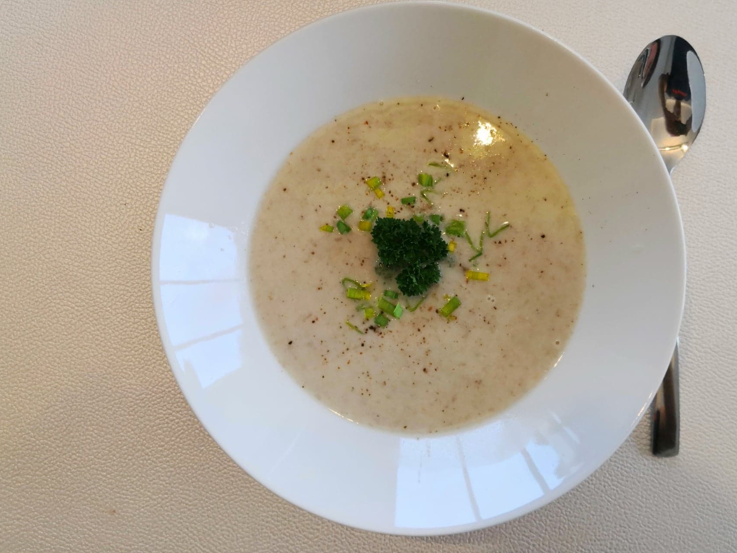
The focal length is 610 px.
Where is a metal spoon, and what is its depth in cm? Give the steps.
Pixel: (675, 134)
Endpoints: (668, 35), (668, 453)
Size in the image = 453 − 35 = 418 px
True size ≈ 20.6 cm
Depth = focal length × true size / size in the image = 610 × 20.6 / 418 = 30.1 cm
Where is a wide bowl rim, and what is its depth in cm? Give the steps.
Pixel: (159, 242)
Endpoints: (393, 531), (431, 4)
Size in the image = √((431 − 393)² + (531 − 4)²) = 528 px
True size ≈ 21.7 cm
Depth = focal length × true size / size in the image = 610 × 21.7 / 528 = 25.1 cm
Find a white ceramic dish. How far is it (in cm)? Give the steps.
Pixel: (526, 427)
Endpoints: (186, 138), (649, 401)
Size in the image = √((649 − 186)² + (401 − 138)²) = 532 px
True size ≈ 23.5 cm
Depth = focal length × true size / size in the image = 610 × 23.5 / 532 = 26.9 cm
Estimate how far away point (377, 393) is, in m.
0.290
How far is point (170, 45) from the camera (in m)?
0.310
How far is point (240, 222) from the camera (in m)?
0.289
